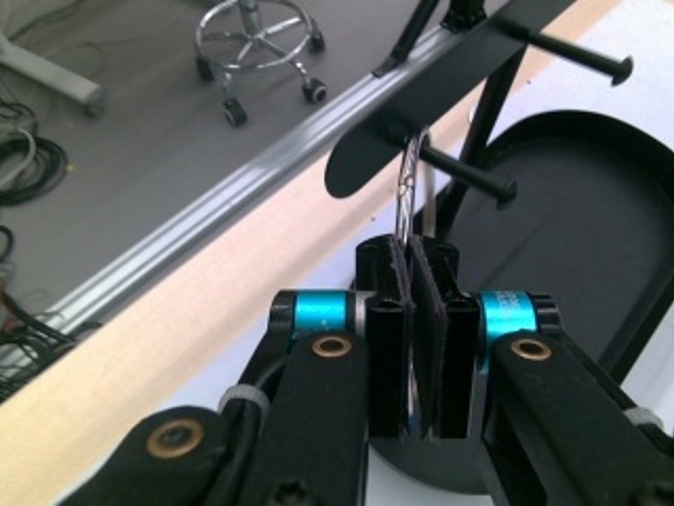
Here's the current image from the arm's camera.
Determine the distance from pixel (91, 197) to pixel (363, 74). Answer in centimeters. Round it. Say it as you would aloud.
eighty-two centimetres
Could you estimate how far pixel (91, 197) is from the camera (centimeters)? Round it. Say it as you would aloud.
one hundred twenty-one centimetres
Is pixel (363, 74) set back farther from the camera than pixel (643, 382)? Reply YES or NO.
YES
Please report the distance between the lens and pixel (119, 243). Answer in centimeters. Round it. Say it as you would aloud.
one hundred fourteen centimetres
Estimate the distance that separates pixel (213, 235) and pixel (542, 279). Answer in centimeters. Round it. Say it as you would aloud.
ninety-three centimetres
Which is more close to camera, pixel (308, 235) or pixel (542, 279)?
pixel (542, 279)
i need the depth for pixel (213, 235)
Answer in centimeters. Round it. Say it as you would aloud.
one hundred thirteen centimetres
